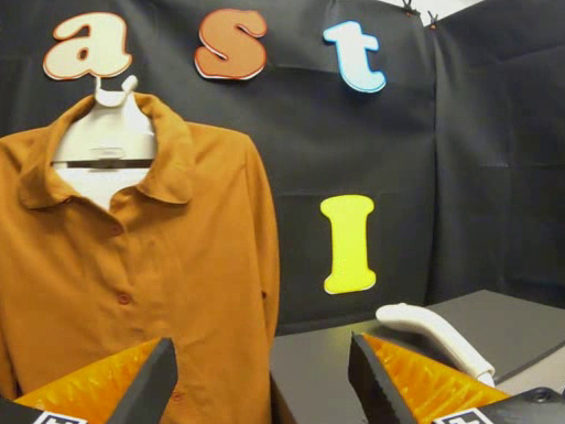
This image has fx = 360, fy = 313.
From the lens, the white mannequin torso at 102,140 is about 41.8cm away.
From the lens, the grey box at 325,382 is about 42.6cm away.
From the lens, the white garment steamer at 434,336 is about 47.1cm away.
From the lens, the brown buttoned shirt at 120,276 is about 40.0cm away.
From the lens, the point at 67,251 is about 38.2cm away.
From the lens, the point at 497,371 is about 35.7cm away.
